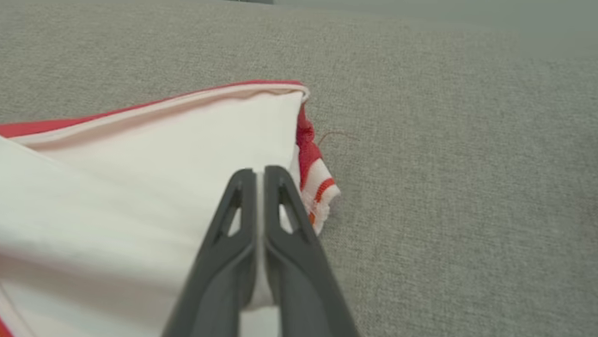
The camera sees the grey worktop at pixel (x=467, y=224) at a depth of 0.190 meters.
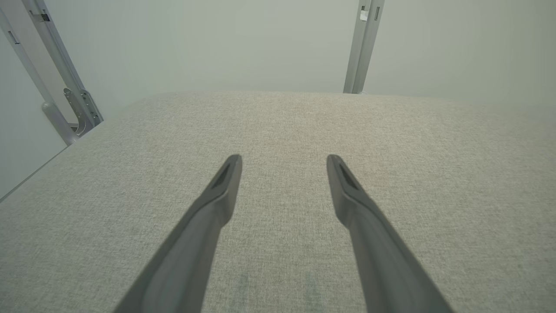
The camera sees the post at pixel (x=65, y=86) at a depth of 0.733 meters.
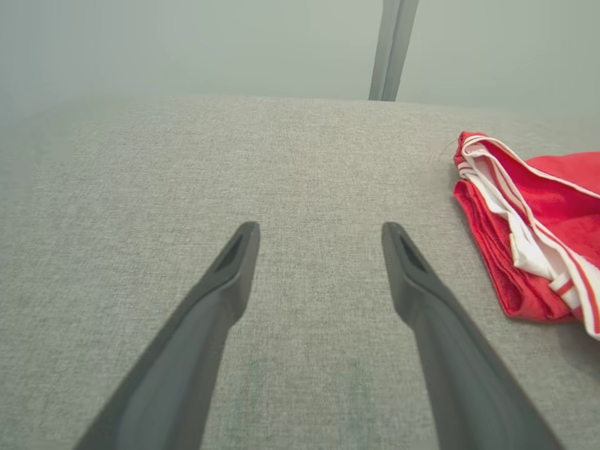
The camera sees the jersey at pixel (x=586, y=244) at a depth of 0.174 meters.
